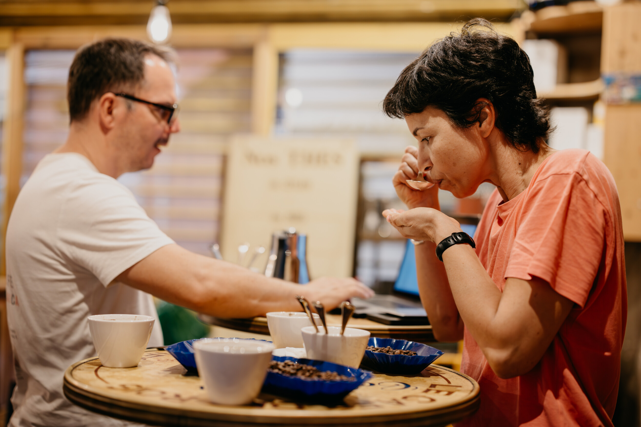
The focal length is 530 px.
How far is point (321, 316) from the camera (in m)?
0.970
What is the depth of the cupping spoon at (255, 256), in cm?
215.2
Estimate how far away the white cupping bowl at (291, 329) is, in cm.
111.8
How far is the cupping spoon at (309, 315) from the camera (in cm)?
103.9
